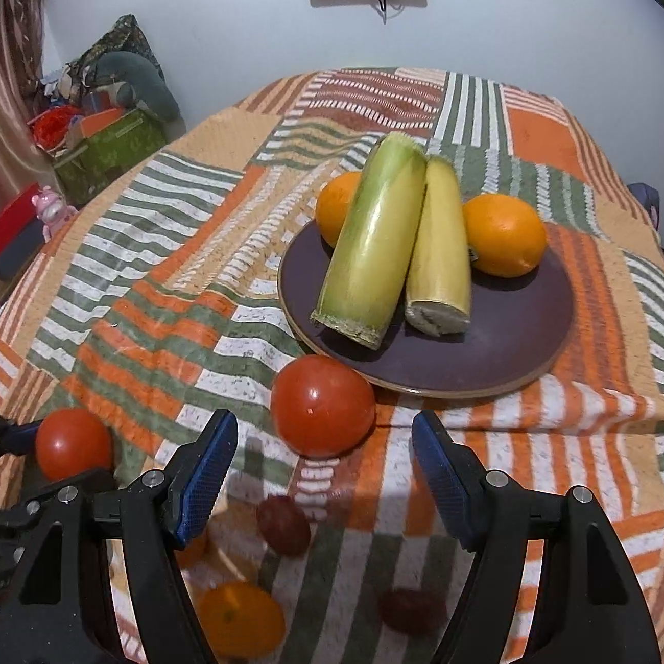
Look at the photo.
Looking at this image, is the green box seen at 109,153 placed to the right or the left of the dark plate seen at 515,337? Answer in JSON.
Answer:
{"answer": "left"}
Is the corn seen at 361,289 less broad than 70 millimeters? Answer in JSON.
Answer:
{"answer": true}
In terms of the image's left and right, which way does the dark plate seen at 515,337 go to reach the corn seen at 361,289? Answer in JSON.
Answer:
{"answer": "left"}
What depth direction, closer to the camera or farther from it, takes the green box seen at 109,153 to the corn seen at 361,289? Answer in JSON.
Answer:
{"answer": "closer"}
